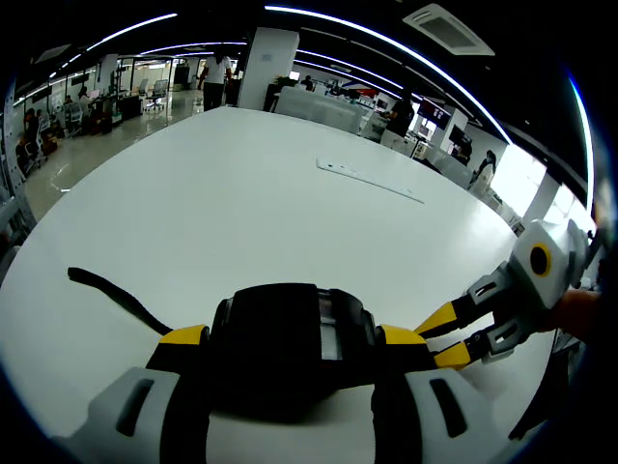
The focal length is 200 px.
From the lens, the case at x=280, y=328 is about 6.9 cm away.
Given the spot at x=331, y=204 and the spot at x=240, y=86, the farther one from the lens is the spot at x=240, y=86.
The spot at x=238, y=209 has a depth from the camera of 24.7 cm.
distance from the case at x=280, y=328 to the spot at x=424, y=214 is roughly 45.5 cm
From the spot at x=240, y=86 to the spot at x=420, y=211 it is 545.4 cm.
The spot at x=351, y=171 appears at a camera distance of 46.1 cm.
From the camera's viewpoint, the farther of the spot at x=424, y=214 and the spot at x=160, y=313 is the spot at x=424, y=214.
